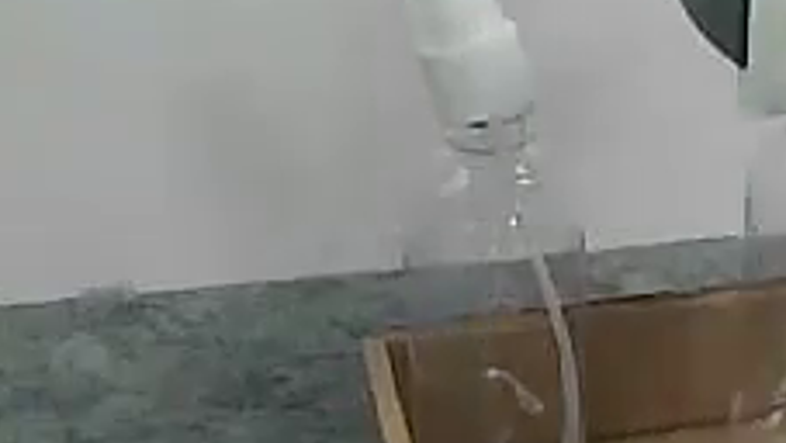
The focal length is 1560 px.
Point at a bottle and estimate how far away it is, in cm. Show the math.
Location: (496, 243)
Edge pixels: (406, 233), (583, 233)
Size in pixels = 583 - 406 = 177 px
True size ~ 4.2 cm
Distance from the camera = focal length * true size / size in pixels = 1560 * 4.2 / 177 = 37.0 cm
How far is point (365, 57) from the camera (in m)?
0.473
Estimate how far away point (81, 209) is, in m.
0.474
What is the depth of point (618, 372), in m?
0.405
